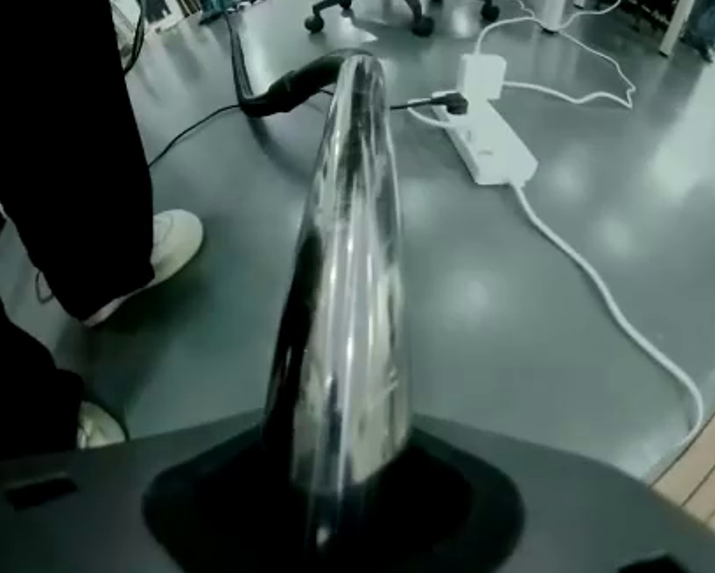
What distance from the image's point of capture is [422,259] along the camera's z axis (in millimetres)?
308

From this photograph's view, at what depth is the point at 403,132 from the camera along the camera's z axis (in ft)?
1.35

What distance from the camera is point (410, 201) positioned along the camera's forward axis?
0.35 metres

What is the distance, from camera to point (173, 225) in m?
0.37

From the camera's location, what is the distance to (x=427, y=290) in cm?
29.1

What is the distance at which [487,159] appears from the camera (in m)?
0.32

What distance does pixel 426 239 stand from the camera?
1.050 feet
